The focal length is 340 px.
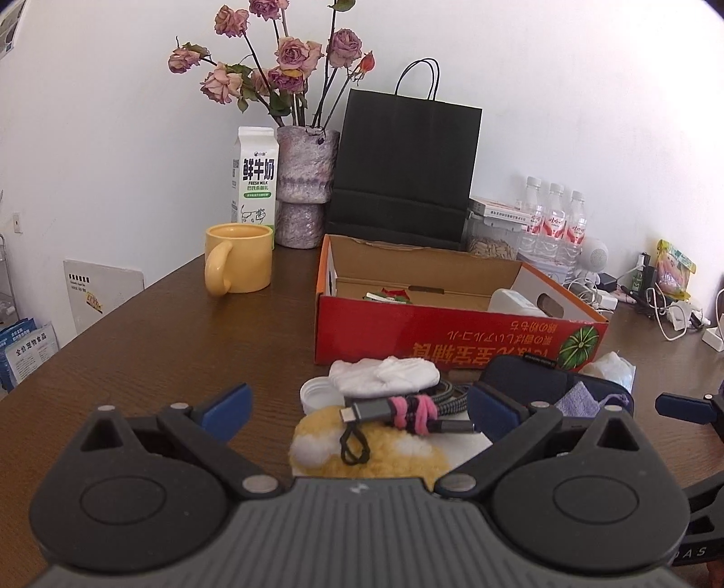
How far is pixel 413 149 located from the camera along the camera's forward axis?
1.893 feet

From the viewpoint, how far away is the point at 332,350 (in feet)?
0.992

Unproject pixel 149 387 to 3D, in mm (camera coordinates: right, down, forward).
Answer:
(-179, 72, 241)

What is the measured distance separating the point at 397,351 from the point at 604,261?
25.91 inches

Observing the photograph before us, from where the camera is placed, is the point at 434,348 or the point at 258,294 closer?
the point at 434,348

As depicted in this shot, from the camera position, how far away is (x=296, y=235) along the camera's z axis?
25.92 inches

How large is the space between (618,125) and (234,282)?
93.3 centimetres

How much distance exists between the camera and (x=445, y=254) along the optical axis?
1.669 ft

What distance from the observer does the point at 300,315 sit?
40.5 cm

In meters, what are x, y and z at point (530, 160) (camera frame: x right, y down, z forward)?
(0.387, -0.322, 0.649)

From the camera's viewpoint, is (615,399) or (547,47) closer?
(615,399)

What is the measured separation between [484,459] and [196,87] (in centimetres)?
92.0

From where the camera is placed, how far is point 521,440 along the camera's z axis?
0.237ft

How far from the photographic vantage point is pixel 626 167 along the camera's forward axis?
2.007ft

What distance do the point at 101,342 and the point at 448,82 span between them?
0.771 meters

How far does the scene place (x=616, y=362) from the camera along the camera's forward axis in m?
0.262

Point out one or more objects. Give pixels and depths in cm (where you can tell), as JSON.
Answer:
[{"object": "white cap", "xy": [319, 394]}, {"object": "white bottle", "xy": [514, 302], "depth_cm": 34.5}, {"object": "yellow-white plush toy", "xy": [400, 452], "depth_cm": 15.3}, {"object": "white cloth", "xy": [385, 376], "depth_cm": 20.0}, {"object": "yellow mug", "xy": [238, 265], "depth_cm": 41.6}, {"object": "pink tie", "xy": [421, 411]}]

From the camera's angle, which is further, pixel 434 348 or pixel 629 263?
pixel 629 263
